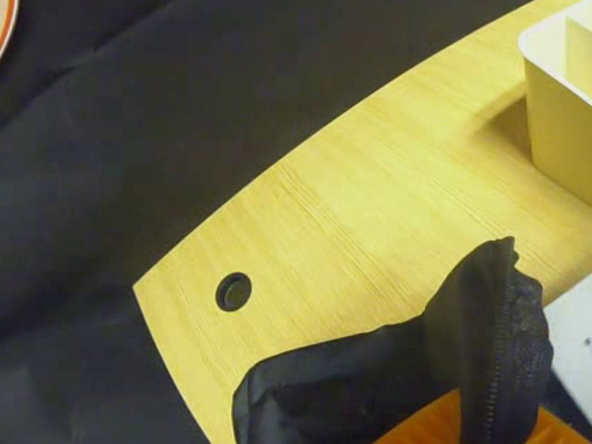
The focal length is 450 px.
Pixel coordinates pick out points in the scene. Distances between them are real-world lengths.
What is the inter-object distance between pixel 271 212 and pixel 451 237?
0.836 ft

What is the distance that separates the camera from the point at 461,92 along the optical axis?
0.579 metres

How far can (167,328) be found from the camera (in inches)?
22.98

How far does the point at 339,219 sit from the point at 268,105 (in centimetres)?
19.2

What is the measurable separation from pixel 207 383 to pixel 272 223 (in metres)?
0.249

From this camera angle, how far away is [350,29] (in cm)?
51.6

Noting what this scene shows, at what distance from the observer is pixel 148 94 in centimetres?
46.1

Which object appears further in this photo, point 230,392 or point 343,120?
point 343,120

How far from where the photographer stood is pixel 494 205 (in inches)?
17.95

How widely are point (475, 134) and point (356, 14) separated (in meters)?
0.241

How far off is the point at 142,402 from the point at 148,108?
0.587 meters

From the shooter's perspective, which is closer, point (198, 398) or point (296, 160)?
point (198, 398)

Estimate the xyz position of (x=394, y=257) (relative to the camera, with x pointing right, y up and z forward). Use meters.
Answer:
(0.109, -0.045, 0.477)

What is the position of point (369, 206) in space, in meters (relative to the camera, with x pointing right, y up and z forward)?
(0.091, 0.021, 0.533)

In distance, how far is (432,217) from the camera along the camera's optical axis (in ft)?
1.586

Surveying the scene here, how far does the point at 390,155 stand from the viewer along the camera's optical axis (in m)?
0.568

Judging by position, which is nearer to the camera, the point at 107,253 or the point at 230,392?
the point at 230,392

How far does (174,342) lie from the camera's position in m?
0.564

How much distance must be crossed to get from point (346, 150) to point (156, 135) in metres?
0.264

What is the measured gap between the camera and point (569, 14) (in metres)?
0.332

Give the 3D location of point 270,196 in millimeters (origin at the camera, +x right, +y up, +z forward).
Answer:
(-38, 41, 623)
